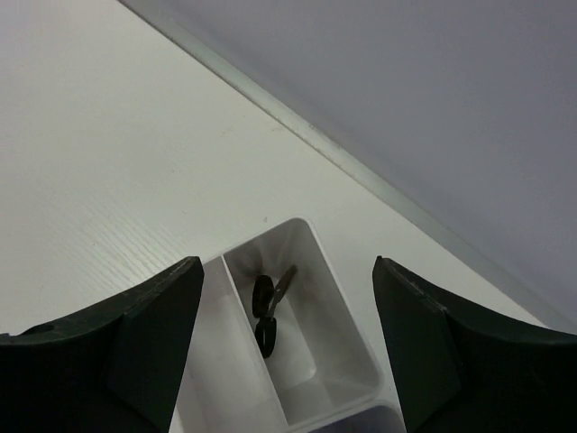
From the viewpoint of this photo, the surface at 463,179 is 303 mm away.
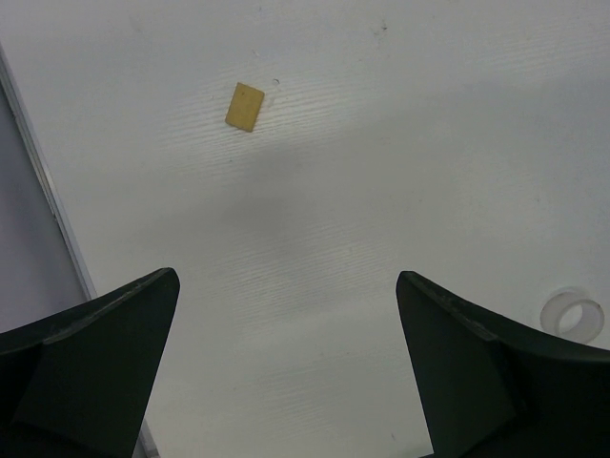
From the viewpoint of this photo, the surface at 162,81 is 289 mm away.
